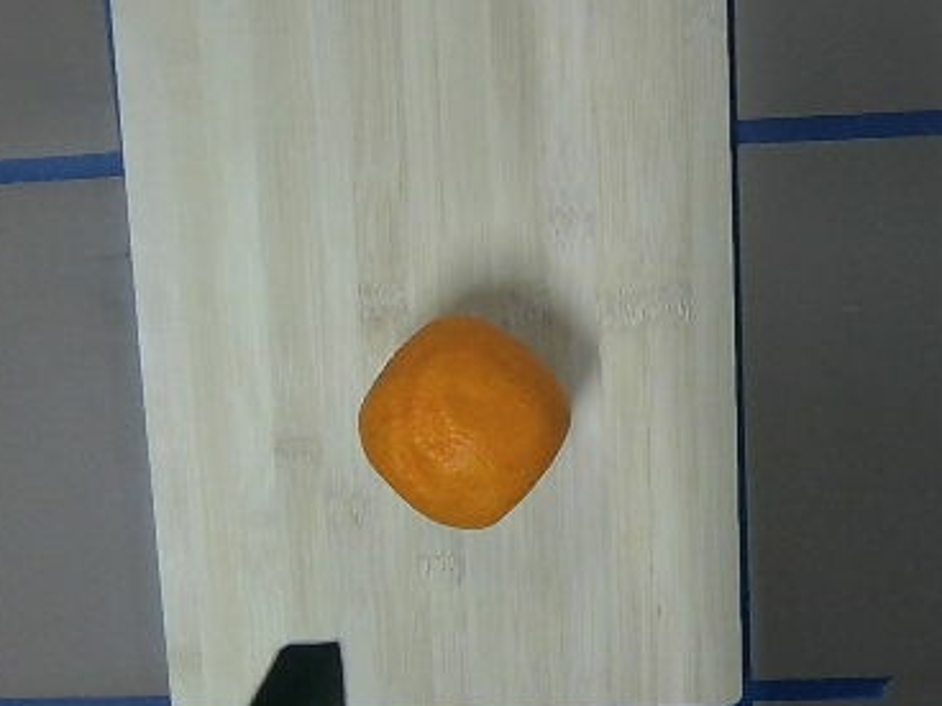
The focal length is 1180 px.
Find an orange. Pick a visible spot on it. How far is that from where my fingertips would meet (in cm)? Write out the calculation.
Where the fingertips would meet: at (695, 672), depth ≈ 16.0 cm
Orange: at (464, 425), depth ≈ 41.6 cm
Forward = object depth − fingertip depth = 41.6 − 16.0 = 25.6 cm
Right of the fingertips ≈ -6.2 cm
Down from the fingertips ≈ 0.7 cm
Distance = √(forward² + right² + down²) = √(25.6² + (-6.2)² + 0.7²) = 26.3 cm
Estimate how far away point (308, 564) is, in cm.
48.7
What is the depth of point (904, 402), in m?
0.484
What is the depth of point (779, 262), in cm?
47.6
